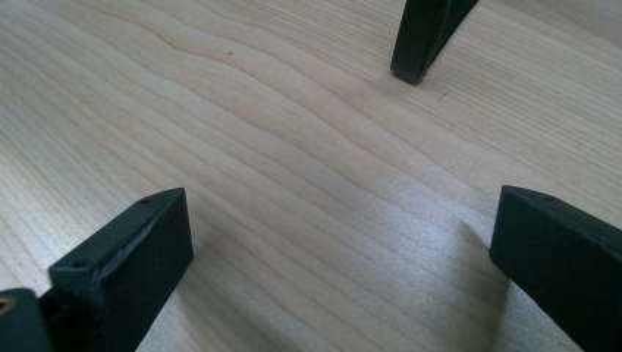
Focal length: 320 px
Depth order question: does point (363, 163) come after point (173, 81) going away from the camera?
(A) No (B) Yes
A
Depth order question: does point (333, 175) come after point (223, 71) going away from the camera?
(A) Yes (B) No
B
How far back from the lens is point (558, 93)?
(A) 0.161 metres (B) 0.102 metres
A
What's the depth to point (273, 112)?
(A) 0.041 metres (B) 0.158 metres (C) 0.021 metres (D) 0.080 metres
B
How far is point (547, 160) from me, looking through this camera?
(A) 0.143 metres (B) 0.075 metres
A
